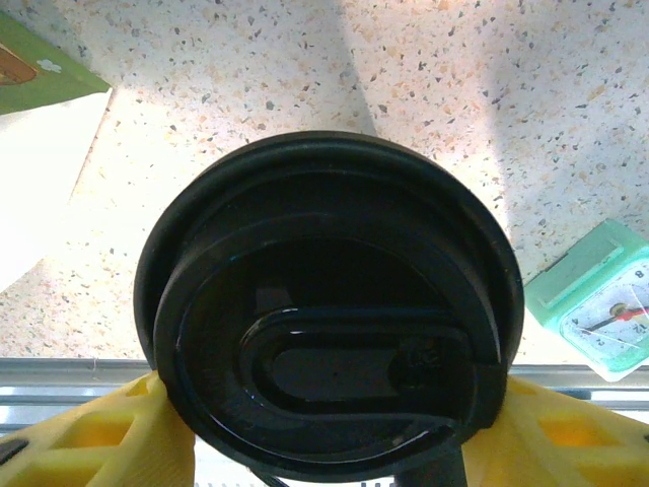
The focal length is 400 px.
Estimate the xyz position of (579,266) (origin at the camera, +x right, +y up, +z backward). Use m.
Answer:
(0.123, -0.009, -0.191)

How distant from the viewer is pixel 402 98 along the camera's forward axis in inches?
6.82

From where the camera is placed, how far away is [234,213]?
0.233 feet

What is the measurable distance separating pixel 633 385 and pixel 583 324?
10.3 cm

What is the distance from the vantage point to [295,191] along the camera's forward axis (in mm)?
69

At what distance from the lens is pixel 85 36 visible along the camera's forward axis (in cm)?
16.6

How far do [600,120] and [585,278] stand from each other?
0.07 m

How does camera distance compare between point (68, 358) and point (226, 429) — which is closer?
point (226, 429)

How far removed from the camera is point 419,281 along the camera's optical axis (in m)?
0.07

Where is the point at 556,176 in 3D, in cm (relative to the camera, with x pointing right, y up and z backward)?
(10.9, 3.4, -18.7)

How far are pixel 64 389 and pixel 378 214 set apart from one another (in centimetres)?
29.2

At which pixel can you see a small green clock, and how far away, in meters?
(598, 305), 0.190 meters

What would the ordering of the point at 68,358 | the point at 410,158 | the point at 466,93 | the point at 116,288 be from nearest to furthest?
the point at 410,158
the point at 466,93
the point at 116,288
the point at 68,358

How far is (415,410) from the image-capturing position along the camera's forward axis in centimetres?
7.5

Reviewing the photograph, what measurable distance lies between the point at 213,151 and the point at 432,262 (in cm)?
14.8

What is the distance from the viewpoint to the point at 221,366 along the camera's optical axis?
80 mm

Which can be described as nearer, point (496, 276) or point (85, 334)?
point (496, 276)

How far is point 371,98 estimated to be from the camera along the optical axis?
174 mm
